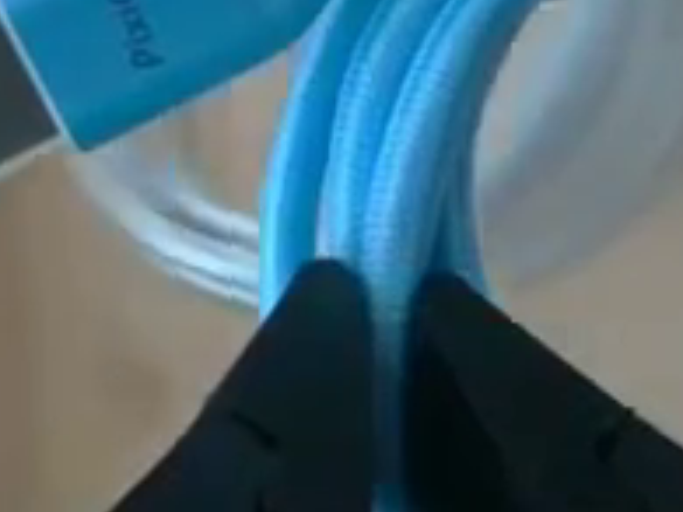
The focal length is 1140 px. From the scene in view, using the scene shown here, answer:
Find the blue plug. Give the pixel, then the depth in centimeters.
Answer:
[106,54], 9.9 centimeters

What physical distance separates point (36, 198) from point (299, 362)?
0.222 metres

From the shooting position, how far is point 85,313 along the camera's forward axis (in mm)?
280

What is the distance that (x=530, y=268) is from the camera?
236 millimetres

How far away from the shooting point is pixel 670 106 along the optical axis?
0.230 metres

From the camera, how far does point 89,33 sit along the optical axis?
0.098 metres

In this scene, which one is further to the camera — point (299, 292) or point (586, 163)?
point (586, 163)

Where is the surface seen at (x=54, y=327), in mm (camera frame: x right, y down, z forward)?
(-72, 17, 283)

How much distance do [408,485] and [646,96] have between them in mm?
157

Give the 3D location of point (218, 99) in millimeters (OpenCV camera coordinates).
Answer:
(-30, -38, 276)

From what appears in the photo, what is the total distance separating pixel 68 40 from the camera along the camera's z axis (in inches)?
3.83

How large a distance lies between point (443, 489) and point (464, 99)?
36mm

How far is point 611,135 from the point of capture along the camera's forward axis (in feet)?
0.764

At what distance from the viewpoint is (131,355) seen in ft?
0.894

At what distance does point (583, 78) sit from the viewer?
0.230 metres

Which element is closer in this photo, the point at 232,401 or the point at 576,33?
the point at 232,401

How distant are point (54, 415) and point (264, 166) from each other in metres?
0.080

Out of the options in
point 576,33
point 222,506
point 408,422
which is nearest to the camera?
point 222,506
